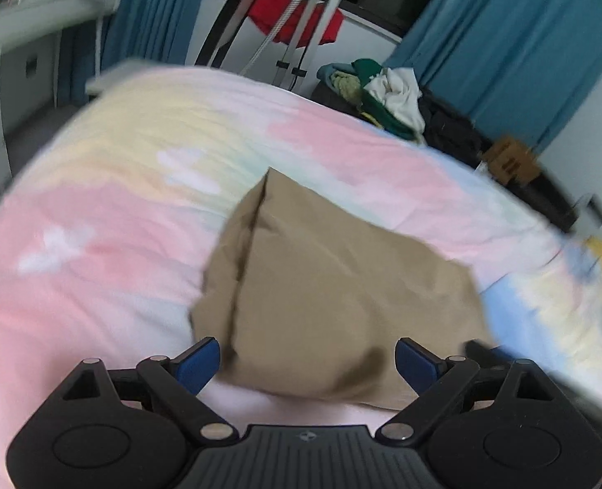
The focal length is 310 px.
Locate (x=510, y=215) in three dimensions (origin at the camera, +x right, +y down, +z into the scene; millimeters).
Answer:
(577, -87, 688)

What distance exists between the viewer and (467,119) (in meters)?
1.225

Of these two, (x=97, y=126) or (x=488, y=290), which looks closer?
(x=97, y=126)

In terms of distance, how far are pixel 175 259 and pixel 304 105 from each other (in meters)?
0.429

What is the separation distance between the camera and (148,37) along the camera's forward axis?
1236mm

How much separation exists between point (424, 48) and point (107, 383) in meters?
1.845

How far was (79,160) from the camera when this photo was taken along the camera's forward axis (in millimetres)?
255

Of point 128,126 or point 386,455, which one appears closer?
point 386,455

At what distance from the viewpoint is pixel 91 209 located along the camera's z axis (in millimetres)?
231

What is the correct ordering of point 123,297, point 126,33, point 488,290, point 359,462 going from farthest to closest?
point 126,33 > point 488,290 > point 123,297 > point 359,462

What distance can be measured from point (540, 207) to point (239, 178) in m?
1.447

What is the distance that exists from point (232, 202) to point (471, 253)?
420mm

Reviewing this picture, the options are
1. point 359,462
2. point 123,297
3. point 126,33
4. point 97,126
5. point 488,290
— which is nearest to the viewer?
point 359,462

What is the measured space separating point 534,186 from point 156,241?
6.456 ft

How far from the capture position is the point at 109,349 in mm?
170

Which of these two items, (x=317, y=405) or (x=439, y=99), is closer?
(x=317, y=405)

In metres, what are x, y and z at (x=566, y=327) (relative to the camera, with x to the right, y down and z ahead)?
(0.620, 0.186, 0.481)

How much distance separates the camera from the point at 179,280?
227mm

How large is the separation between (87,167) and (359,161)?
42.2cm

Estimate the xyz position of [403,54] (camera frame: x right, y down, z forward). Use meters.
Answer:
(0.570, -1.088, 1.399)

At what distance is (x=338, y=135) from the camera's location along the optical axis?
532mm

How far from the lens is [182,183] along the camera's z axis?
298 millimetres

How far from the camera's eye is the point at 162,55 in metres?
1.343
